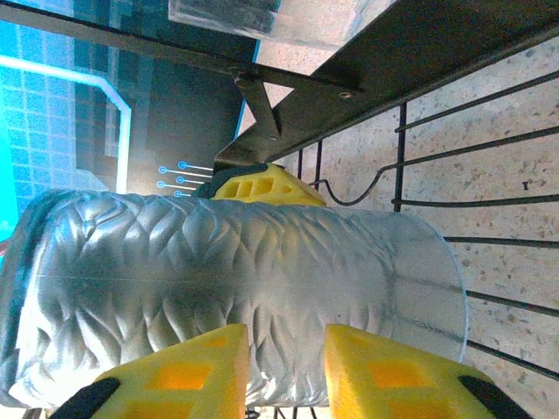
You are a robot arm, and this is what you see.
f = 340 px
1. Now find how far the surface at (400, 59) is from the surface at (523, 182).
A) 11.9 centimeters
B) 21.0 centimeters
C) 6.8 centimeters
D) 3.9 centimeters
C
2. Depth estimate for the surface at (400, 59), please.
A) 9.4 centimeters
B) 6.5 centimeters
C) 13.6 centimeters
C
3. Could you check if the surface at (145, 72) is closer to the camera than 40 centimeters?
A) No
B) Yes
A
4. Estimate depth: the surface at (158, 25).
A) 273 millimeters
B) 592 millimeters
B
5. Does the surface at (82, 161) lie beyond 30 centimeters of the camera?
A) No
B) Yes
B
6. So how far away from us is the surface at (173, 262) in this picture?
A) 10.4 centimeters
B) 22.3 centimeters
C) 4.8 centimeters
A
